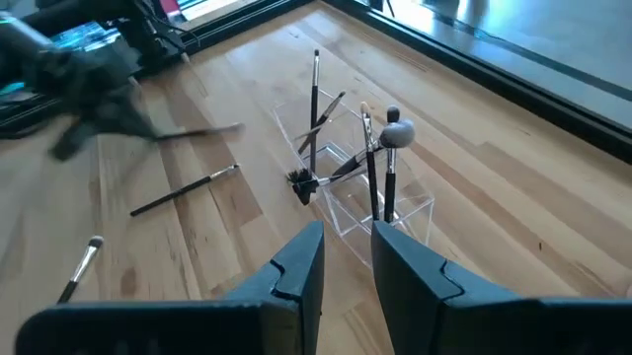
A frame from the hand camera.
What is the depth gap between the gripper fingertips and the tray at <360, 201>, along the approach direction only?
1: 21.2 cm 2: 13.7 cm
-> 1
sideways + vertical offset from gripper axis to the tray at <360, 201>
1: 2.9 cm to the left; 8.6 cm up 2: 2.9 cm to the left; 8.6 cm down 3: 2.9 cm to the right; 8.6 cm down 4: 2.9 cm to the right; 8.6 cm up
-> 3
